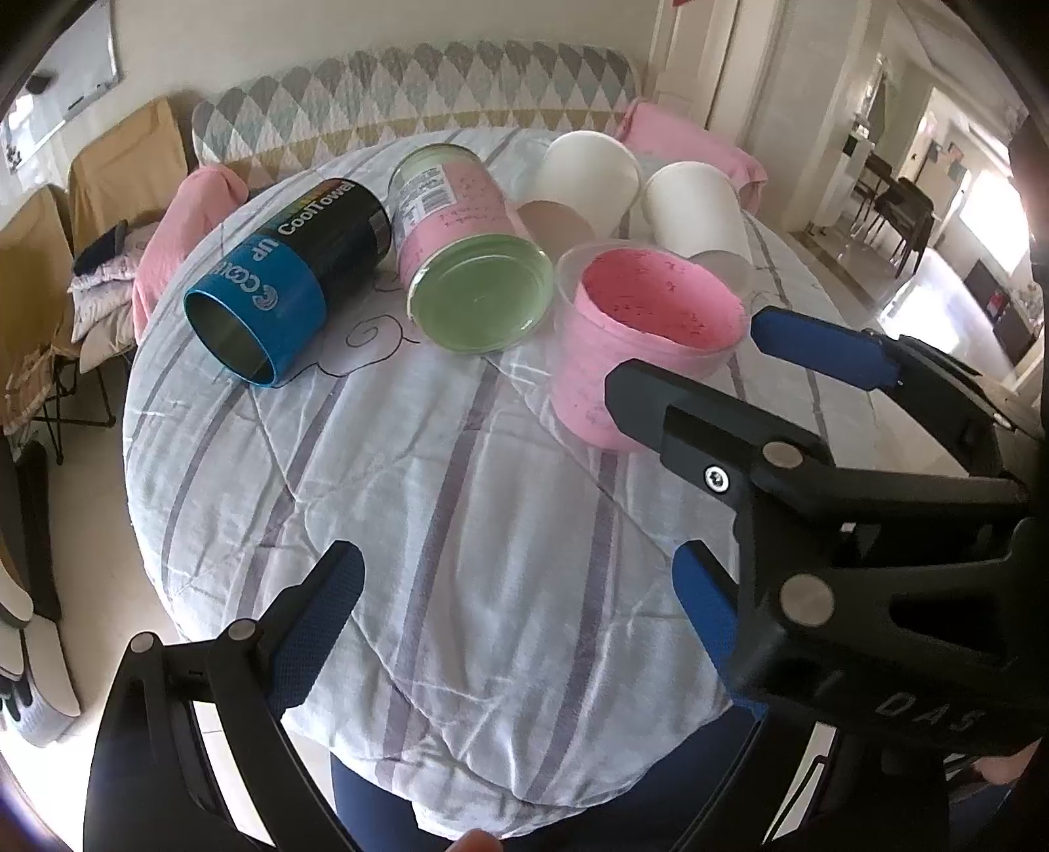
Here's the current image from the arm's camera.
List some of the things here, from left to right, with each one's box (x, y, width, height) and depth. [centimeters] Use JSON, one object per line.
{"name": "blue black cylindrical container", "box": [184, 178, 207, 208], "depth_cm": 13.6}
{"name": "pink green can", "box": [389, 144, 165, 210], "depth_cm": 15.4}
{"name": "white paper cup", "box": [524, 130, 117, 109], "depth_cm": 20.3}
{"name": "pink plastic cup", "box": [551, 241, 198, 211], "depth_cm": 14.4}
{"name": "pink towel", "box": [616, 100, 152, 113], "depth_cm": 112.7}
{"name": "white paper cup", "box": [642, 161, 111, 103], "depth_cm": 19.5}

